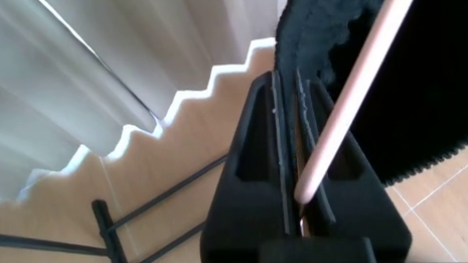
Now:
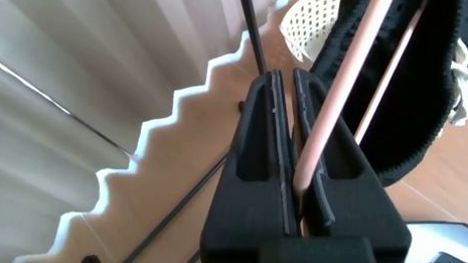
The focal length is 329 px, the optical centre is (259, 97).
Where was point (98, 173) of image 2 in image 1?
[124, 127]
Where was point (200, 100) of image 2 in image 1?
[236, 79]
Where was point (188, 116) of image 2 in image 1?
[222, 93]
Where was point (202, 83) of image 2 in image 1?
[242, 62]
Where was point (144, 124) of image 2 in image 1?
[178, 93]
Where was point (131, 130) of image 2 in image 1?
[164, 97]
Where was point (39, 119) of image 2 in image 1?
[80, 66]
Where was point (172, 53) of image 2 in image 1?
[218, 30]
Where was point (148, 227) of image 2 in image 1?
[158, 190]
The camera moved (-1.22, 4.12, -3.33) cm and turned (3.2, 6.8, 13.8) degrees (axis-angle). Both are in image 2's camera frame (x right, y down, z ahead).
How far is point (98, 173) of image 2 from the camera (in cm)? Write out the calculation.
Match in image 1: (124, 127)
Lens distortion: small
Corrected for the turn = (124, 127) rotated by (-3.2, -6.8, -13.8) degrees = (89, 186)
Shift in y = 186 - 173 = 13 px
Pixels from centre = 186 - 97 = 89 px
Depth = (focal length * move down - pixels from centre * move ahead) / shift = (329 * 4.12 - 89 * (-3.33)) / 13 = (1355.48 - (-296.37)) / 13 = 1651.85 / 13 = 127.1 cm
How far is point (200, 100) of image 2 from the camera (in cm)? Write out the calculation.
Match in image 1: (236, 79)
Lens distortion: small
Corrected for the turn = (236, 79) rotated by (-3.2, -6.8, -13.8) degrees = (195, 108)
Shift in y = 108 - 100 = 8 px, too small to triangulate
Estimated depth ~ 142.4 cm
